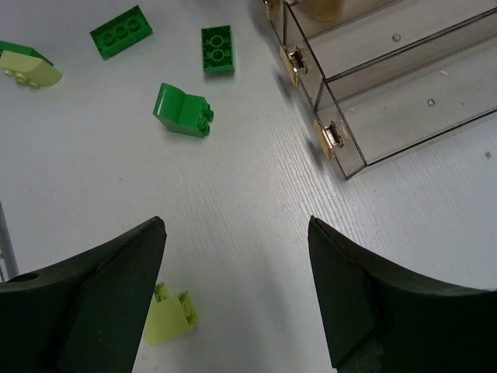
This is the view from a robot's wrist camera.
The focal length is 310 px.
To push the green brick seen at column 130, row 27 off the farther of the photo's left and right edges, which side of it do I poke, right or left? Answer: Left.
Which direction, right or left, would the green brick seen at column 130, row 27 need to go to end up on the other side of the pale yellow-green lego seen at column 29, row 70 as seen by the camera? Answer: Left.
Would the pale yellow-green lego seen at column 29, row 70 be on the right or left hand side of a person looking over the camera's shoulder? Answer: Left.
